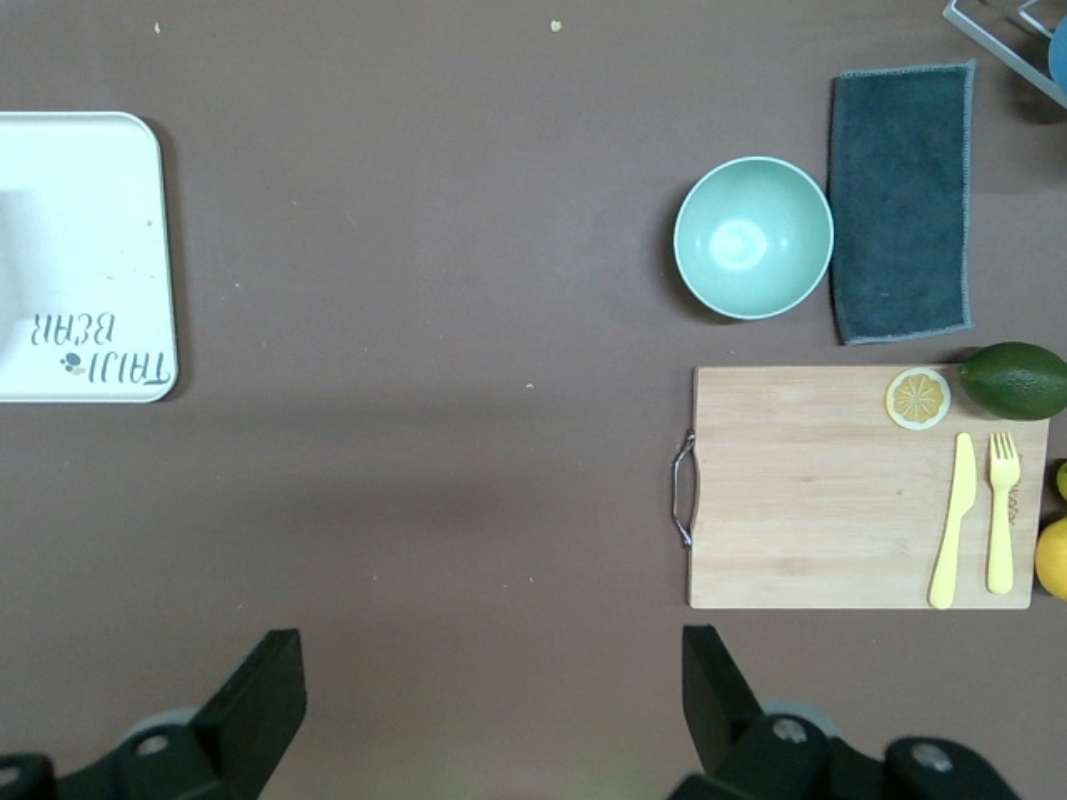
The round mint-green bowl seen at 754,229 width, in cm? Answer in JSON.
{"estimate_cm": 13.1}
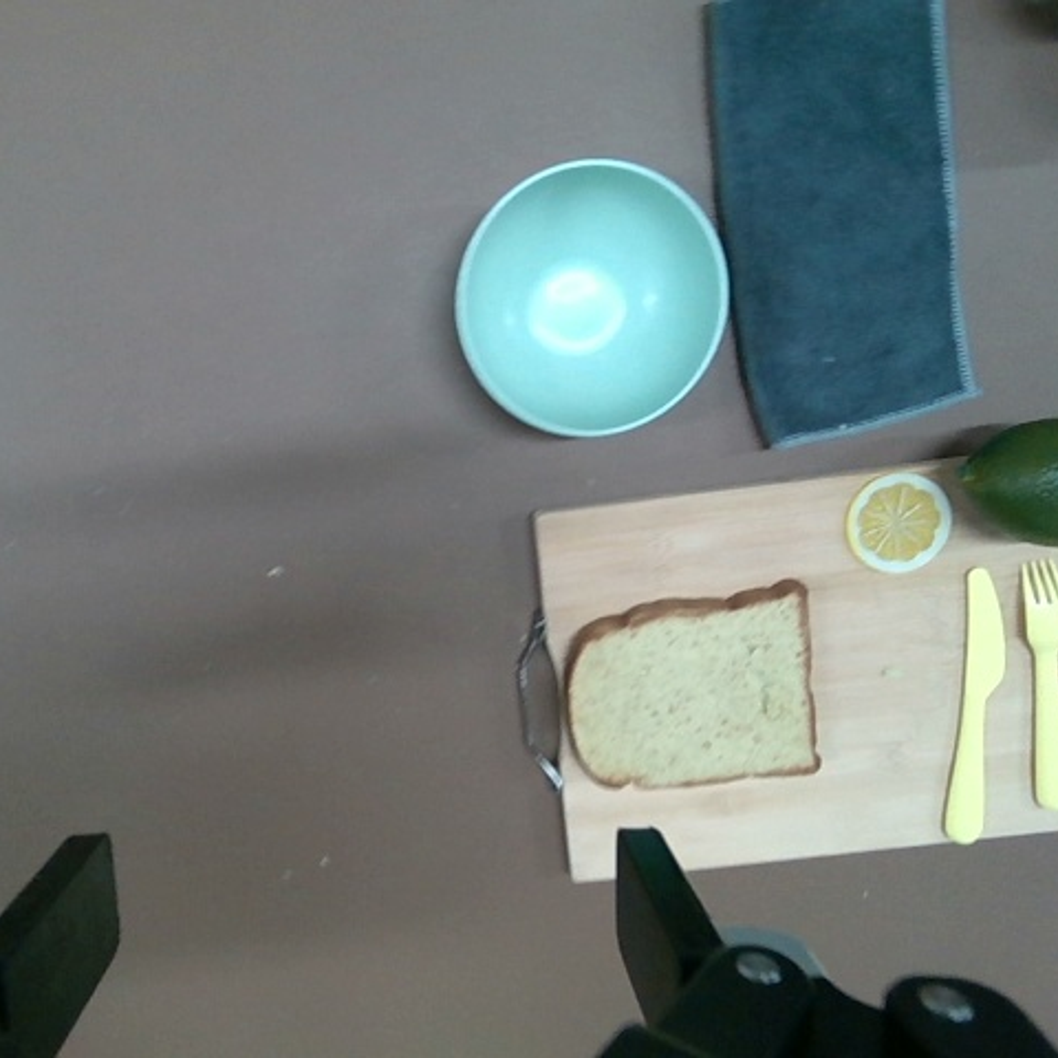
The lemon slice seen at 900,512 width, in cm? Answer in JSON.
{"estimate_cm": 5.9}
